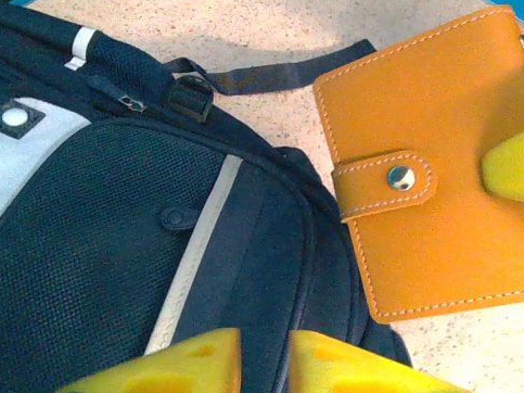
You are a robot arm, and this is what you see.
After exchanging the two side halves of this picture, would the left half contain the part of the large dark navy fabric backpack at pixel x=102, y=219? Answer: no
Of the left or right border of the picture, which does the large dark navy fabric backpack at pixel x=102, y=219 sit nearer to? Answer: left
